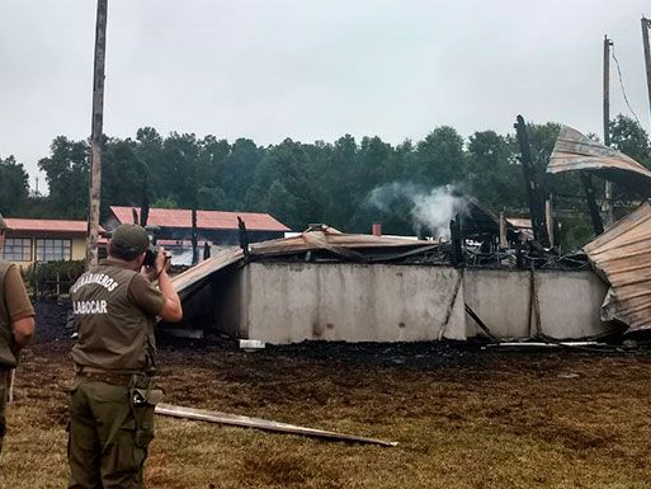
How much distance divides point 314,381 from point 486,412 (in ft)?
9.38

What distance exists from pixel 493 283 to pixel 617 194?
28.6 feet

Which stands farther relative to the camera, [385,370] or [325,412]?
[385,370]

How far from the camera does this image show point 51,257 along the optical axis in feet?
107

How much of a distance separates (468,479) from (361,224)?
43.3 m

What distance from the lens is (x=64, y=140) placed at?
196 feet

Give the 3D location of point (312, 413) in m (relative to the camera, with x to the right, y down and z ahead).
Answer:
(-0.14, 1.90, 7.71)

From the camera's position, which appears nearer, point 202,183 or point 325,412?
point 325,412

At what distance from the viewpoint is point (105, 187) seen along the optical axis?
53515 mm

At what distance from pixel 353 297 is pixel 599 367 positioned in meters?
4.86

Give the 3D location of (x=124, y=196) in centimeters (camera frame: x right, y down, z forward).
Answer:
(-1547, -374, 5387)

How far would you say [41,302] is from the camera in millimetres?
21902

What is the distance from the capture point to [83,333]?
3808 millimetres

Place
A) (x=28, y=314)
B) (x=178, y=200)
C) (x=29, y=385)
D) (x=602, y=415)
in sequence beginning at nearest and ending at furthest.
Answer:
1. (x=28, y=314)
2. (x=602, y=415)
3. (x=29, y=385)
4. (x=178, y=200)

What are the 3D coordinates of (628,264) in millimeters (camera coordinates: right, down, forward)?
(6746, 451, 14742)

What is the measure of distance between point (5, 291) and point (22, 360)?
8028 mm

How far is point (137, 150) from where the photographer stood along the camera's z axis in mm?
65851

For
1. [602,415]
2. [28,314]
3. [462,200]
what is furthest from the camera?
[462,200]

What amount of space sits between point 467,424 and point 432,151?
41.7 m

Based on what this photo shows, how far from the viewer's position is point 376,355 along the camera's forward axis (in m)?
12.8

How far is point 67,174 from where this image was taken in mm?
54571

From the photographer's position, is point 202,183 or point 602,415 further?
point 202,183

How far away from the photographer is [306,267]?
13.5 metres
